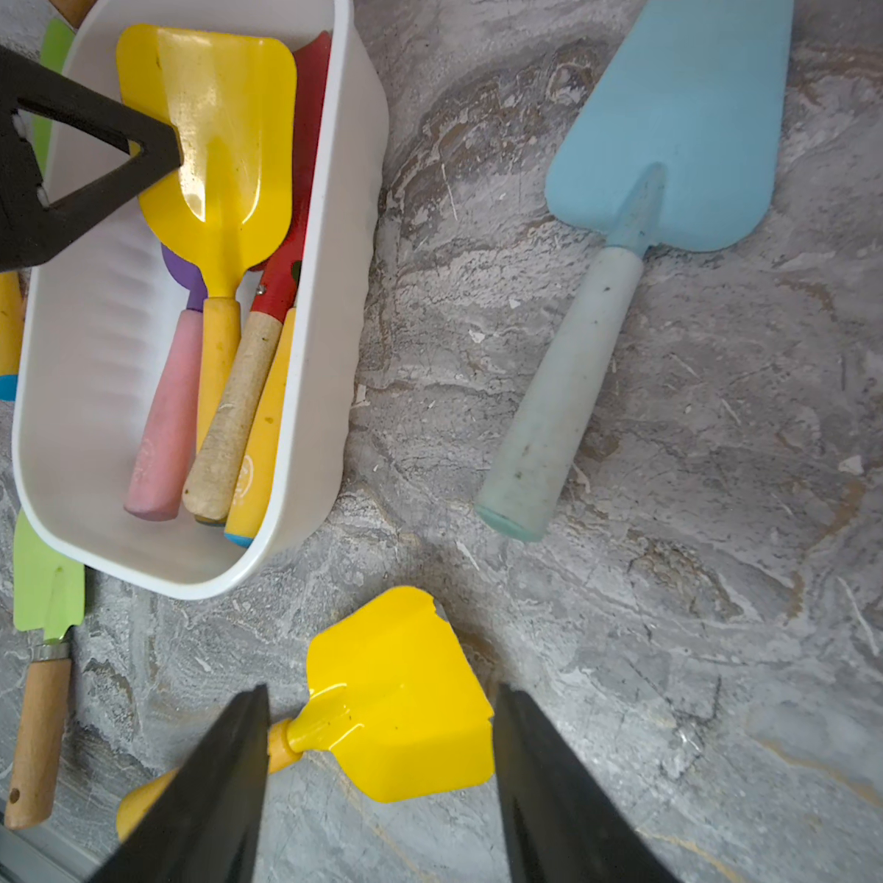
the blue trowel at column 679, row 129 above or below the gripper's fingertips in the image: above
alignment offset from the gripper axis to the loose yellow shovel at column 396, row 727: 0.1 in right, then 4.4 in down
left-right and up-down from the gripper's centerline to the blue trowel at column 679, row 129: 4.2 in right, then 4.0 in up
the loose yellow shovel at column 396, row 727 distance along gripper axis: 3.0 in
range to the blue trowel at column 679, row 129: 7.1 in
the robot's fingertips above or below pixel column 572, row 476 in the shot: below
